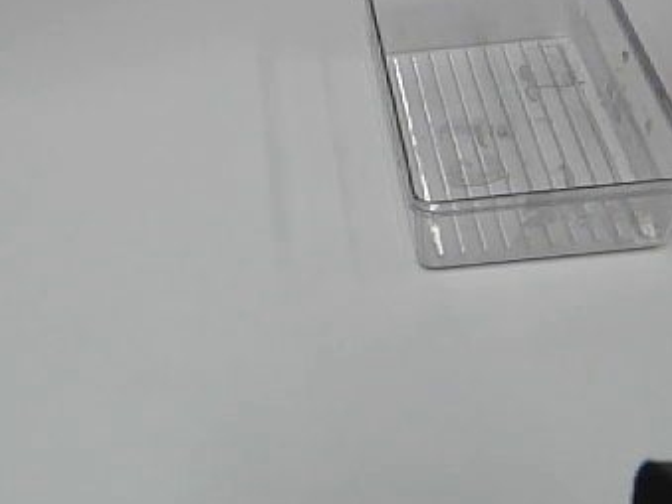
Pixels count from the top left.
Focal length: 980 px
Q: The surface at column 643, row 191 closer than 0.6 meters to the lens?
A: yes
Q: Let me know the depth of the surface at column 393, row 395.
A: The surface at column 393, row 395 sits about 43.0 centimeters away.
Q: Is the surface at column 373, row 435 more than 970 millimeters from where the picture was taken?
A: no
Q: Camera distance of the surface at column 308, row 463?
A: That's 40.8 centimeters.
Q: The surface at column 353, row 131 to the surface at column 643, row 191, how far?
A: It comes to 16.8 centimeters.
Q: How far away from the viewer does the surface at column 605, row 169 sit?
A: It's 52.4 centimeters away.
